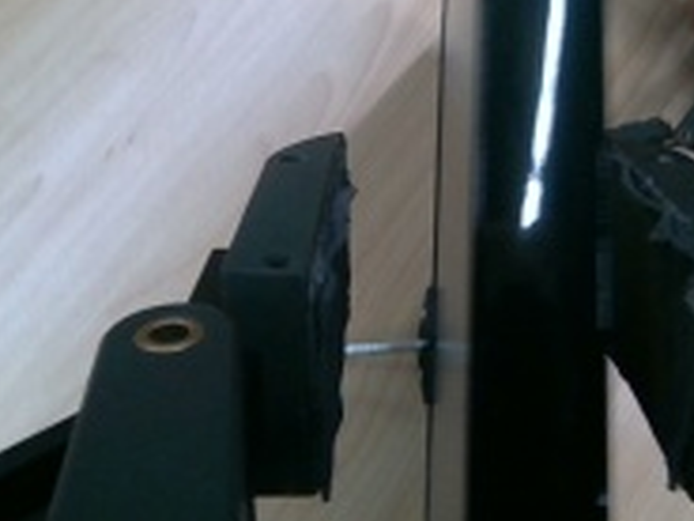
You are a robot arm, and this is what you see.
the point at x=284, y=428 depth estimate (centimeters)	8.4
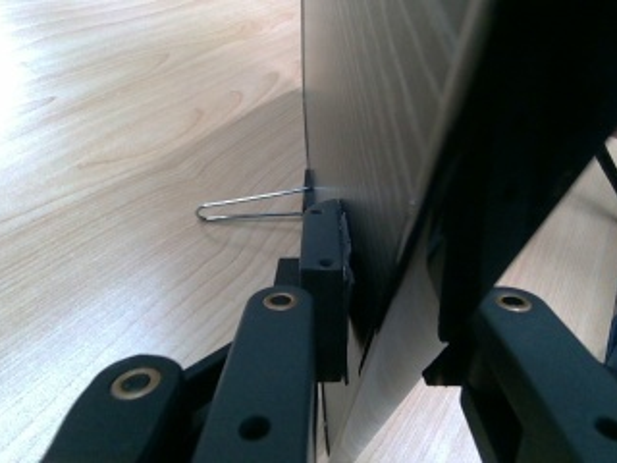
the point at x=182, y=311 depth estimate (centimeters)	23.0
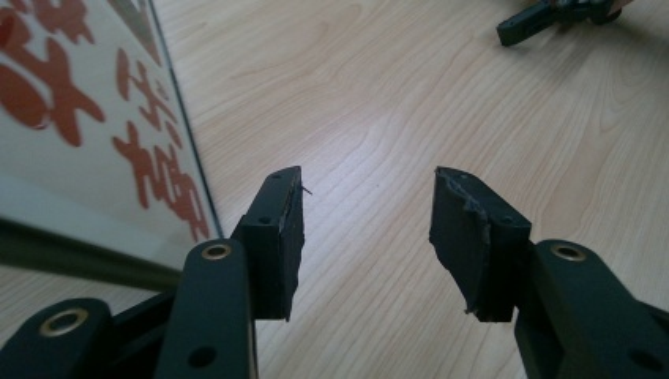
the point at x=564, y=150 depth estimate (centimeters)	25.0
